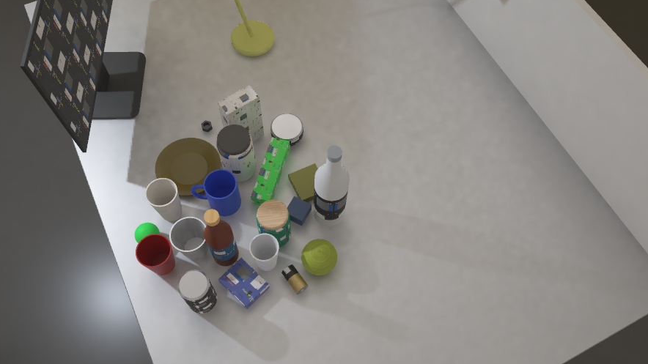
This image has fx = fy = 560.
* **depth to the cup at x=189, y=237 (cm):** 132
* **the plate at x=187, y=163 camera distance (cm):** 141
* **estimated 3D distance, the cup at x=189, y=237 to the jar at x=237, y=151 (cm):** 24
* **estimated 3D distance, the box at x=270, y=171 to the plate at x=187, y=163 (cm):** 22
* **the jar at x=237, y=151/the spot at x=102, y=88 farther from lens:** spot at x=102, y=88
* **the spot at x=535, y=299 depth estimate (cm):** 129
